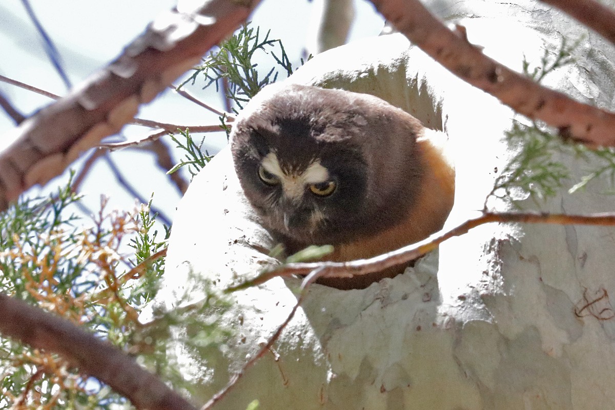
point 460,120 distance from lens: 47.7 centimetres
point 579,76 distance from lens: 47.1 centimetres
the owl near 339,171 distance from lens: 49.8 centimetres
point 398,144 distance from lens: 51.6 centimetres
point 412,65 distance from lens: 53.8 centimetres
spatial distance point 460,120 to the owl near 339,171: 6.6 centimetres
